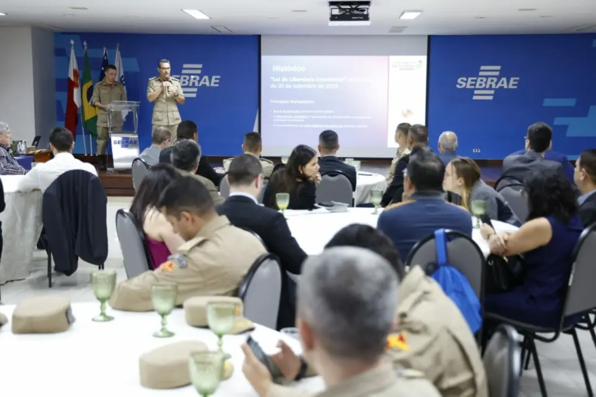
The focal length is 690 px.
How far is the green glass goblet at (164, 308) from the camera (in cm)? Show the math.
Edge pixels: (163, 282), (163, 337)
Actual span ~ 17.2 cm
Span in the image = 337 - 282 = 55 px
Depth = focal length * actual span / span in the image = 690 * 17.2 / 55 = 215.8 cm
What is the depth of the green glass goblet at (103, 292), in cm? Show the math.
Edge pixels: (103, 269), (103, 321)
Actual span ~ 17.6 cm
Span in the image = 321 - 269 = 52 px
Depth = focal length * actual span / span in the image = 690 * 17.6 / 52 = 233.5 cm
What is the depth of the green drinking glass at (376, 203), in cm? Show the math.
Edge pixels: (377, 189), (373, 214)
Actual span ~ 17.1 cm
Span in the image = sqrt((377 - 373)**2 + (214 - 189)**2) = 25 px
Depth = focal length * actual span / span in the image = 690 * 17.1 / 25 = 472.0 cm
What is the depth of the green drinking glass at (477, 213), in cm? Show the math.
Edge pixels: (477, 199), (477, 228)
Actual span ~ 17.6 cm
Span in the image = 228 - 199 = 29 px
Depth = focal length * actual span / span in the image = 690 * 17.6 / 29 = 418.8 cm
